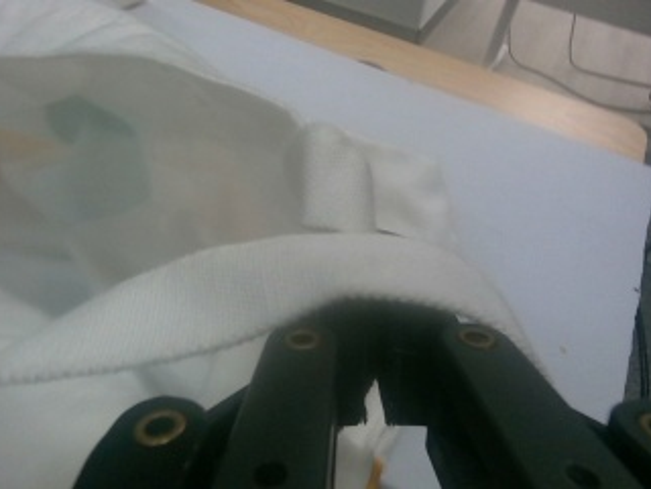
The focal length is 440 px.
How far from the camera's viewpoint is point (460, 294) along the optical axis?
86 millimetres

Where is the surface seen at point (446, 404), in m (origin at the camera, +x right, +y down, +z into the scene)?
(0.019, 0.025, 0.068)

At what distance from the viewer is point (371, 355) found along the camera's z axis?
0.084 m

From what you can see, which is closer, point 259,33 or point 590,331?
point 590,331

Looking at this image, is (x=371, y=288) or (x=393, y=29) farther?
(x=393, y=29)

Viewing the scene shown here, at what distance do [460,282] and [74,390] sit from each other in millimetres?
170

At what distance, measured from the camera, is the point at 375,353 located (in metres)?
0.084

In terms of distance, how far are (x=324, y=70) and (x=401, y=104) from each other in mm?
77

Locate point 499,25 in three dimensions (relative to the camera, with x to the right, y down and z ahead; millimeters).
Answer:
(598, -753, 1514)

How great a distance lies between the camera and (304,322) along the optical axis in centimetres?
7.7

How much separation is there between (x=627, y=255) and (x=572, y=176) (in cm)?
7.1

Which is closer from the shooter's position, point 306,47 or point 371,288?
point 371,288

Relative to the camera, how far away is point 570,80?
62.84 inches

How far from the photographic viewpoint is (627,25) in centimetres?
136.2

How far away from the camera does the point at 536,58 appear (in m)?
1.674

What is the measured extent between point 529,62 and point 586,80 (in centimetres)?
21.1

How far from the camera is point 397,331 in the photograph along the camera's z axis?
0.083 m
